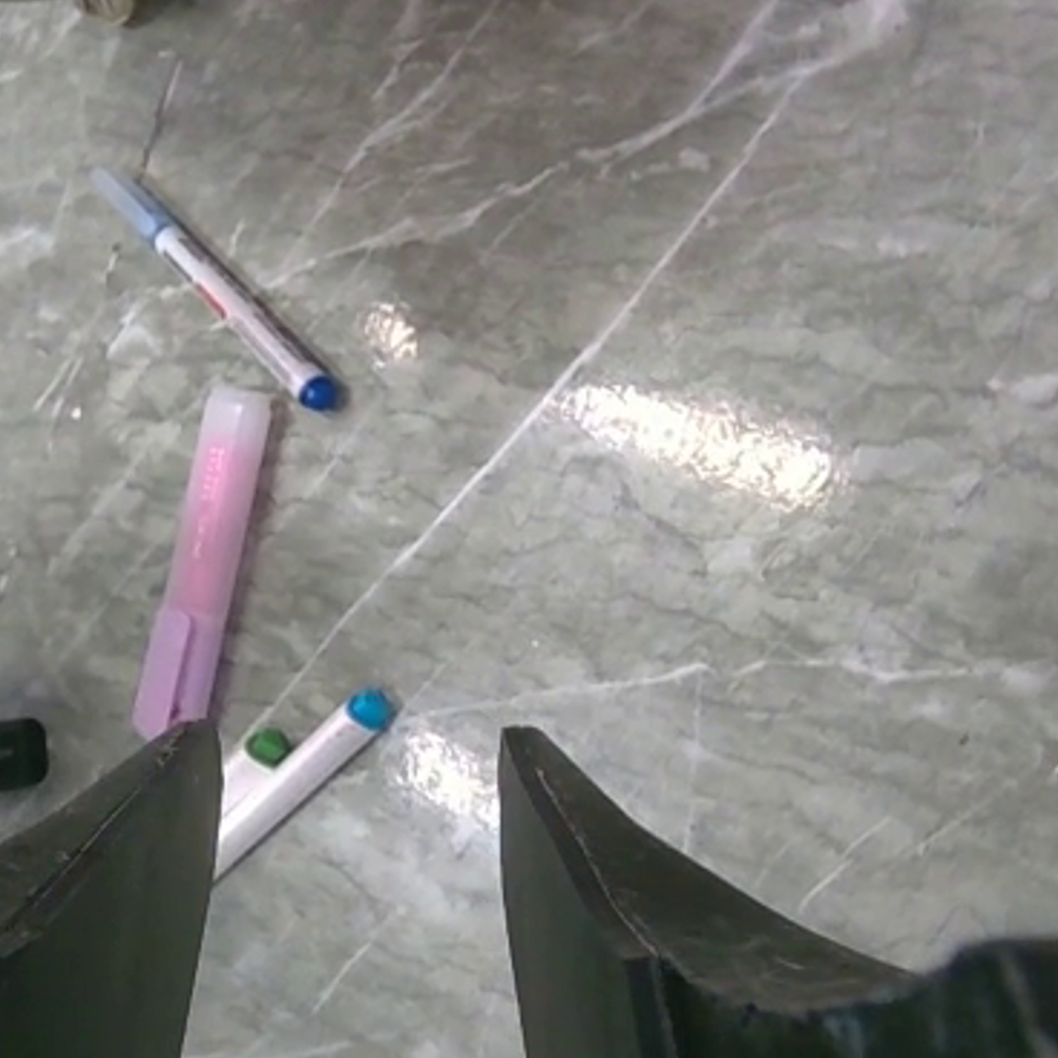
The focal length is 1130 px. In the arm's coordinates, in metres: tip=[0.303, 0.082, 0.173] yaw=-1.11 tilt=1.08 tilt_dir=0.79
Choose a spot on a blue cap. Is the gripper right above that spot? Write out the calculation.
Blue cap: at (366, 708)
Going straight down, the gripper lands at: (712, 740)
Error right in the picture: about -0.098 m
Error up in the picture: about 0.009 m
Picture right, in the arm's axes = (cos(yaw), sin(yaw)) = (cos(-1.11), sin(-1.11)) = (0.445, -0.896)
Picture up, in the arm's axes = (-sin(yaw), cos(yaw)) = (0.896, 0.445)
Move = error right * picture right + error up * picture up = -0.098 * (0.445, -0.896) + 0.009 * (0.896, 0.445) = (-0.036, 0.092) m
New position = tip + move = (0.303, 0.082) + (-0.036, 0.092) = (0.267, 0.174) m
Length of the move = sqrt((-0.036)^2 + 0.092^2) = 0.099 m
Lined up (within 0.02 m)? 0.099 >= 0.02, so no
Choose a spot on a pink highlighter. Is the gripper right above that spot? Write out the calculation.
Pink highlighter: at (234, 435)
Going straight down, the gripper lands at: (712, 740)
Error right in the picture: about -0.145 m
Error up in the picture: about 0.095 m
Picture right, in the arm's axes = (cos(yaw), sin(yaw)) = (cos(-1.11), sin(-1.11)) = (0.445, -0.896)
Picture up, in the arm's axes = (-sin(yaw), cos(yaw)) = (0.896, 0.445)
Move = error right * picture right + error up * picture up = -0.145 * (0.445, -0.896) + 0.095 * (0.896, 0.445) = (0.021, 0.172) m
New position = tip + move = (0.303, 0.082) + (0.021, 0.172) = (0.324, 0.254) m
Length of the move = sqrt(0.021^2 + 0.172^2) = 0.173 m
Lined up (within 0.02 m)? 0.173 >= 0.02, so no
